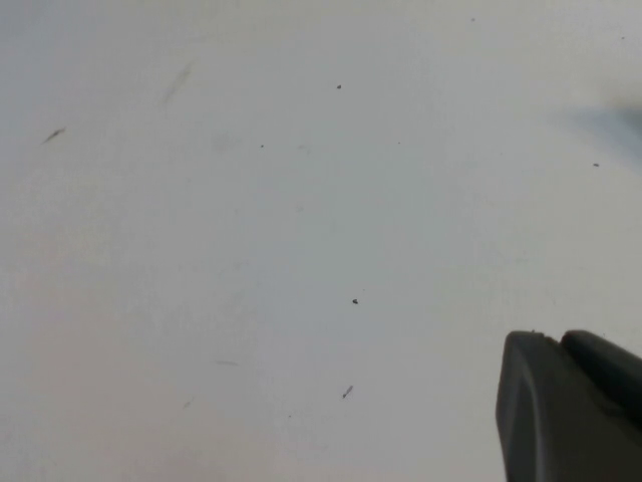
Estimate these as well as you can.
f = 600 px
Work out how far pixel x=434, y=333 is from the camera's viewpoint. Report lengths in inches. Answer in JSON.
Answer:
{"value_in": 9.7}
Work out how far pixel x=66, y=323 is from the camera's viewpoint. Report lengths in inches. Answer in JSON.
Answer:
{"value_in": 10.8}
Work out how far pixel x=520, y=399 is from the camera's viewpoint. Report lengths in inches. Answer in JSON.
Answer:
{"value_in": 3.9}
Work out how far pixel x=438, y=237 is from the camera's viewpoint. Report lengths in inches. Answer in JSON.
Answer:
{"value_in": 11.1}
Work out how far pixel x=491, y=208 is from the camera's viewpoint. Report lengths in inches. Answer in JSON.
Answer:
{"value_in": 11.4}
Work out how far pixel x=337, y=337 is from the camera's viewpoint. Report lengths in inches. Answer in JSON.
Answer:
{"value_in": 9.9}
